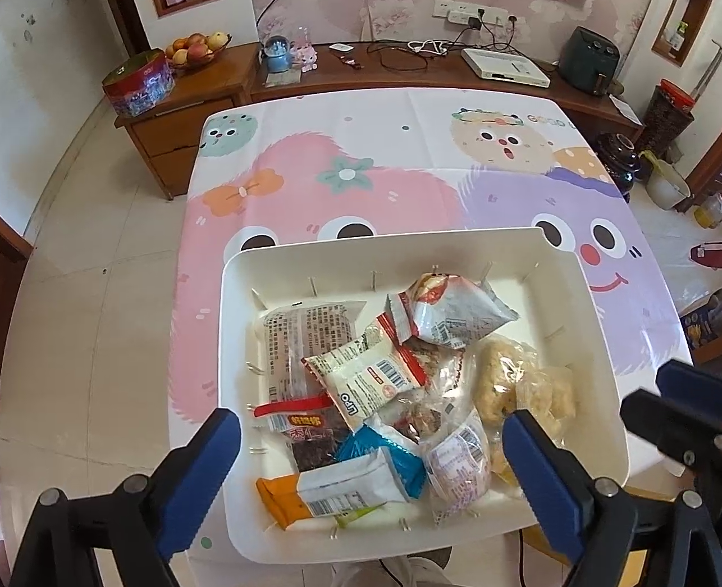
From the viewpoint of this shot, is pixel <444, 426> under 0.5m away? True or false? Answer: True
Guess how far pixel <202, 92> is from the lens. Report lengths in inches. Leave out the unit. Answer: 35
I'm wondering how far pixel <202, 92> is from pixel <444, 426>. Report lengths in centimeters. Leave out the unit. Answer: 115
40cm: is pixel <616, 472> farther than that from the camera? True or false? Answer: False
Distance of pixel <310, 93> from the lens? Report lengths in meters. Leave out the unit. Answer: 1.09
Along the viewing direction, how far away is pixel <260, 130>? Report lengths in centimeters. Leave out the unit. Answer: 49
